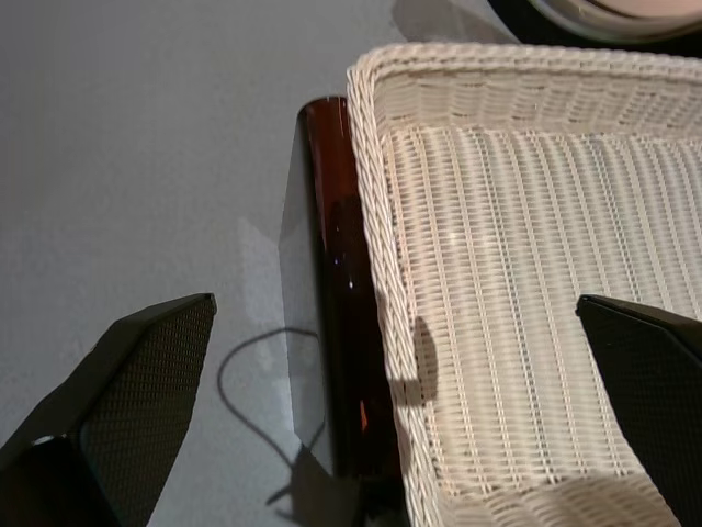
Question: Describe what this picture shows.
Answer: Two black gripper fingers are spread above a grey surface, with a pale woven basket on the right, a glossy dark red-brown object beside it, and part of a round object at the top right corner.

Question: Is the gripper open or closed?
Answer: It is open.

Question: Seen from the camera, which is farther off, pixel (226, 428) or the dark red-brown stand at (341, 298)? Reply in plain English.
Answer: Looks like pixel (226, 428).

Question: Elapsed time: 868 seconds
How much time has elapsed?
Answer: 868 seconds have elapsed.

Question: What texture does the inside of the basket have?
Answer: It has a woven, wicker-like texture with raised ribs.

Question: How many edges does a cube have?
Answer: Twelve edges.

